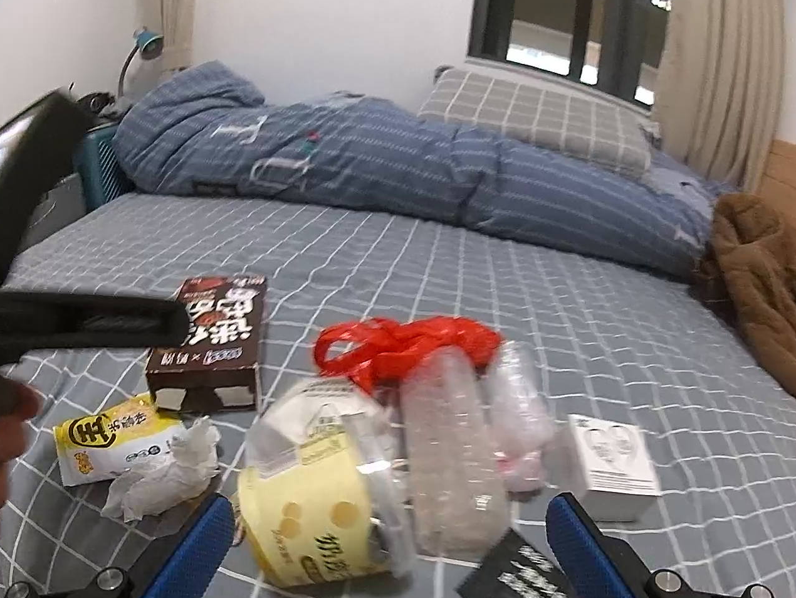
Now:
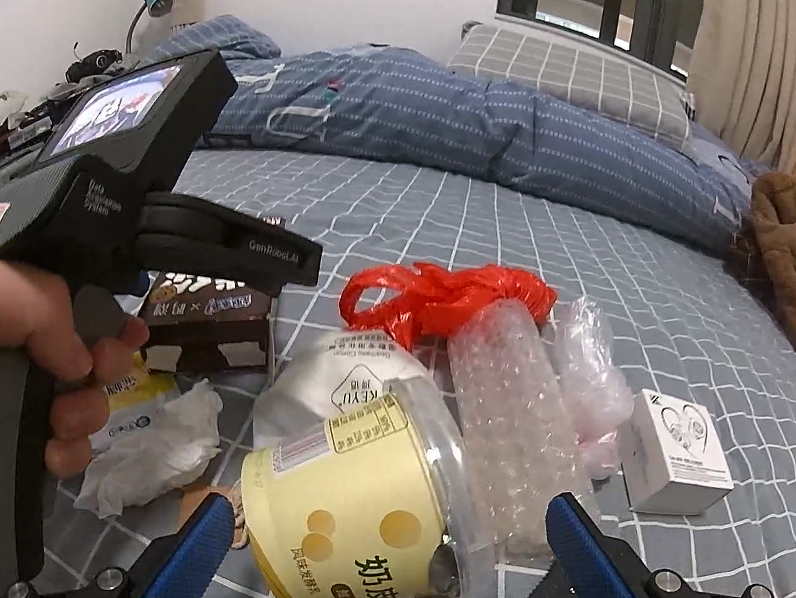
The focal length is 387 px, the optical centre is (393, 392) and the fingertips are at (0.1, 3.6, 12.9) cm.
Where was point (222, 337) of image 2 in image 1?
[218, 383]
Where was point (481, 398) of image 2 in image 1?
[421, 427]
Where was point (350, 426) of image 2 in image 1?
[312, 447]
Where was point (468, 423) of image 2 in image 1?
[411, 447]
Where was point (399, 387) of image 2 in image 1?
[347, 420]
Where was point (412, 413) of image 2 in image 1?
[355, 439]
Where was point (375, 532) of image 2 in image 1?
[328, 517]
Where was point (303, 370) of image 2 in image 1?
[283, 409]
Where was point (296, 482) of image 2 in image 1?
[275, 485]
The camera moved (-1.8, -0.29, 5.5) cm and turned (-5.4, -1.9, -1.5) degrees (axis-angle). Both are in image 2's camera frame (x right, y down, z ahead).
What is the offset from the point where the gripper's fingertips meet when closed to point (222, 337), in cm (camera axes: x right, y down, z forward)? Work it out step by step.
In image 1: (218, 383)
Lens distortion: too large to triangulate
Estimated depth ≈ 21.5 cm
Right of the camera ≈ -10.3 cm
Down from the camera ≈ -3.3 cm
From the fingertips = (right, down, depth) − fingertips = (-10.3, -3.3, 21.5) − (0.1, 3.6, 12.9) = (-10.4, -6.9, 8.6) cm
Would the fingertips close on that exact spot? no
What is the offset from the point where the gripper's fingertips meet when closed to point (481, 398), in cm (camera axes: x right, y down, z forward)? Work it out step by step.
In image 1: (421, 427)
Lens distortion: small
Without the rotation = (421, 427) rotated by (5.4, 1.9, 1.5) degrees = (433, 391)
Parallax in x = 433 − 481 = -48 px
Pixels from centre = 433 − 393 = 40 px
Depth = (focal length × move right − pixels from centre × move ahead) ÷ parallax = (387 × (-1.8) − 40 × 5.5) ÷ (-48) = (-696.6 − 220) ÷ (-48) = -916.6 ÷ (-48) = 19.1 cm
Right of the camera = (x − centre x) × depth ÷ focal length = (481 − 393) × 19.1 ÷ 387 = 4.3 cm
Down from the camera = (y − centre y) × depth ÷ focal length = (398 − 392) × 19.1 ÷ 387 = 0.3 cm
From the fingertips = (right, down, depth) − fingertips = (4.3, 0.3, 19.1) − (0.1, 3.6, 12.9) = (4.2, -3.3, 6.2) cm
Would the fingertips close on that exact spot? no
